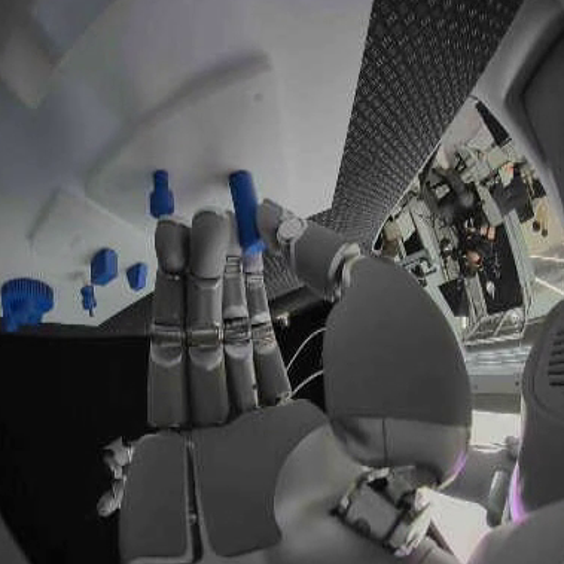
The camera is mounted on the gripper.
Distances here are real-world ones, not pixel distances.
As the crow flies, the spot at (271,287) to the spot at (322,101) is 16 inches.
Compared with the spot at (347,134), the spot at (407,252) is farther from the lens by 50 inches.
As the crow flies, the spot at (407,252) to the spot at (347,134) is 63 inches.
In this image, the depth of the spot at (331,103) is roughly 4 inches.
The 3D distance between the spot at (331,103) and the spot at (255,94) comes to 2 inches.
